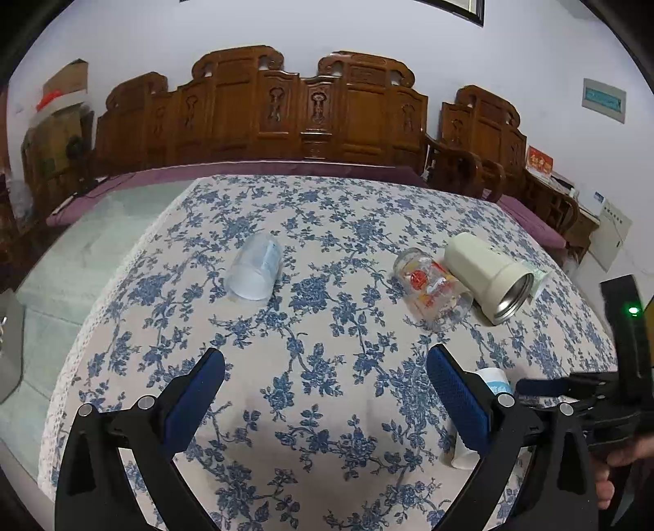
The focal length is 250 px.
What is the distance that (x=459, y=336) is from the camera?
0.926 feet

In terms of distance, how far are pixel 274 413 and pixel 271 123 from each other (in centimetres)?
131.5

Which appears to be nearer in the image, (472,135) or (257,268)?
(257,268)

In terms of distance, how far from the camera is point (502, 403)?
62 millimetres

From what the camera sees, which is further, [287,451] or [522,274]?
[522,274]

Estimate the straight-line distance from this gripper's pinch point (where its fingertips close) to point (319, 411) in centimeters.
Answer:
11.4

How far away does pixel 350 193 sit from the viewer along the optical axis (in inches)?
23.29

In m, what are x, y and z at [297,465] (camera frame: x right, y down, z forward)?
(-0.024, 0.154, 0.164)

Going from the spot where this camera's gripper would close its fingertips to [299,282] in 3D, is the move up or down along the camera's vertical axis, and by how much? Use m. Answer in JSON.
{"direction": "up", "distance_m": 0.029}

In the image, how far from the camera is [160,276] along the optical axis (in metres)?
0.313

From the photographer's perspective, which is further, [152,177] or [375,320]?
[152,177]

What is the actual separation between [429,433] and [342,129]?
4.344 ft

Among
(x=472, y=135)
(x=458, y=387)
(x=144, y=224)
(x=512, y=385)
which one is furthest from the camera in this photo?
(x=472, y=135)

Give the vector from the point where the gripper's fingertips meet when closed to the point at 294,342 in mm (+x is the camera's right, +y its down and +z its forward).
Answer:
(-34, 35, 130)

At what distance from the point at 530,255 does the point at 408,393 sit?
536 millimetres

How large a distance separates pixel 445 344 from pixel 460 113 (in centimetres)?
147.5

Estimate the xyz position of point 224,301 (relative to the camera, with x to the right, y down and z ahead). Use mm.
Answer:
(-127, 29, 294)

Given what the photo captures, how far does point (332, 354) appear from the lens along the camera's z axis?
25.3 centimetres

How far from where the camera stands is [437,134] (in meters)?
1.211

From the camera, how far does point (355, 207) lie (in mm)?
526

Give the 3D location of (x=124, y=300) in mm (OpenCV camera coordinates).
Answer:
(-285, 32, 269)

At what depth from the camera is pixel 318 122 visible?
1.123 metres

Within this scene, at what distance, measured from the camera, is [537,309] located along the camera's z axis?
0.333 meters

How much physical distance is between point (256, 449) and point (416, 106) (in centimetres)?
152.4

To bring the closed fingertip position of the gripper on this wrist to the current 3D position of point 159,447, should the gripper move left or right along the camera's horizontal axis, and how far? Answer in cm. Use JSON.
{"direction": "left", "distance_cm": 4.7}

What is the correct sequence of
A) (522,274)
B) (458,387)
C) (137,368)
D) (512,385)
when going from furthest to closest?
1. (522,274)
2. (512,385)
3. (137,368)
4. (458,387)

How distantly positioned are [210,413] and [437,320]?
28.0 centimetres
